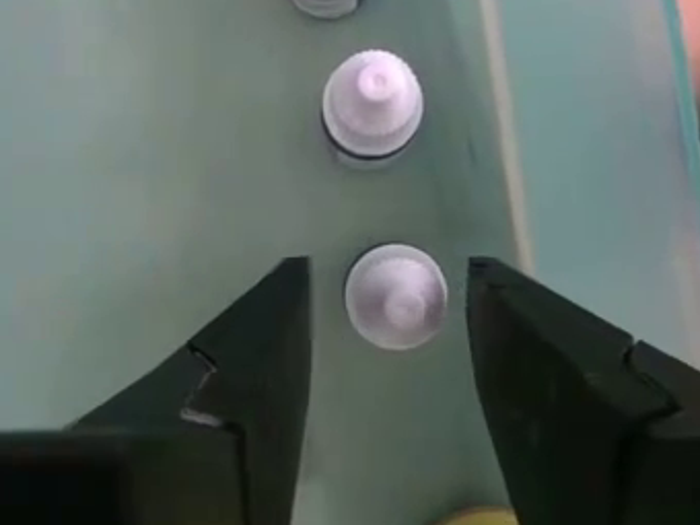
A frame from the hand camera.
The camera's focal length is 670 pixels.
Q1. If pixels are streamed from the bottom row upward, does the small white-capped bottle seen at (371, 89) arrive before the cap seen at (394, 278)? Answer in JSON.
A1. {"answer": "no"}

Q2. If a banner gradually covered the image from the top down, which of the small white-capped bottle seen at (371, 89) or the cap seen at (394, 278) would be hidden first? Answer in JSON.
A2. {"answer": "the small white-capped bottle"}

